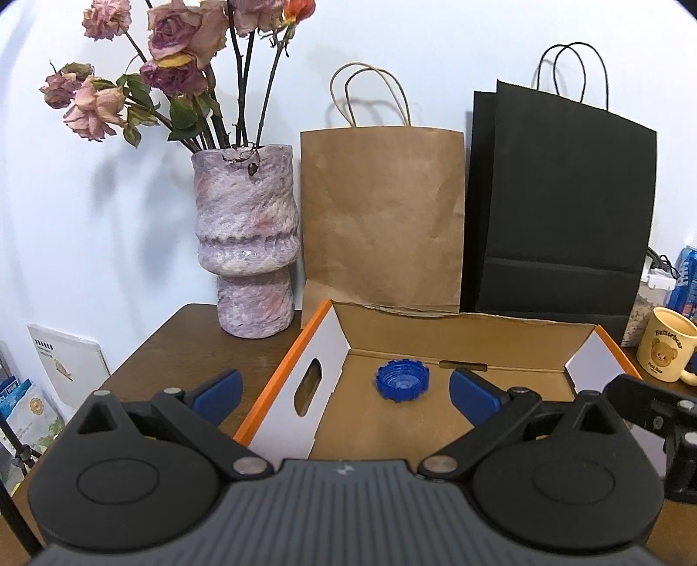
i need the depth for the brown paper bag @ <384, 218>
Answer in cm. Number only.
38.2
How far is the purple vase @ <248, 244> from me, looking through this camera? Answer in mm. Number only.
355
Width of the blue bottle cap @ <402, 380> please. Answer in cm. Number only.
5.5
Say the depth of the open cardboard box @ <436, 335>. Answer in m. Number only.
0.357
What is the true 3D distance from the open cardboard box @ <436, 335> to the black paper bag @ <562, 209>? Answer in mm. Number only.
212
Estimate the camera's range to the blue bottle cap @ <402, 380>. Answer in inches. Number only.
12.3
